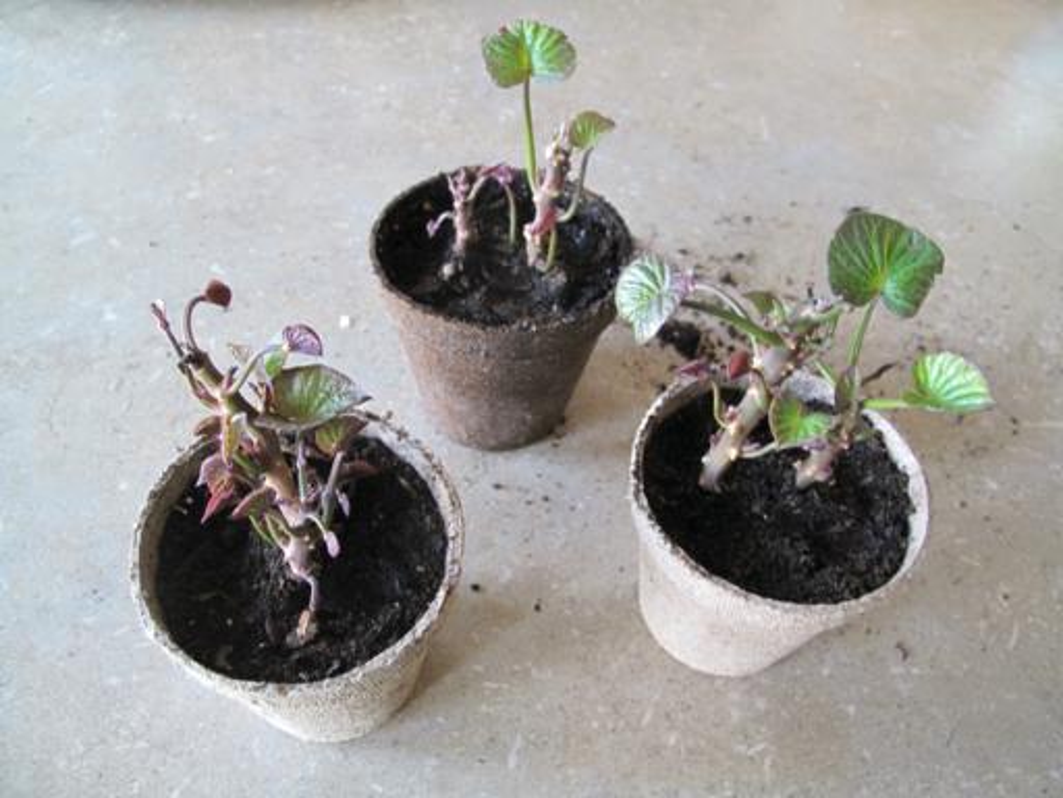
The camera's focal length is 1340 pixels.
How far apart, point to point, are the potato plant at x=273, y=443 and the pot rim at x=362, y=670? Answer in a sentence.
Answer:
A straight line from the potato plant at x=273, y=443 to the pot rim at x=362, y=670 would be 2.2 inches long.
How far is the pot rim at x=362, y=670 from where the picture was taken? Answer in a sentence.
Answer:
The pot rim at x=362, y=670 sits 12.1 inches from the camera.
Which of these two is further from the camera: the plant cutting at x=783, y=454, the round plant pot at x=339, y=690? Answer in a sentence.
Answer:
Depth comparison of the plant cutting at x=783, y=454 and the round plant pot at x=339, y=690: the farther is the plant cutting.
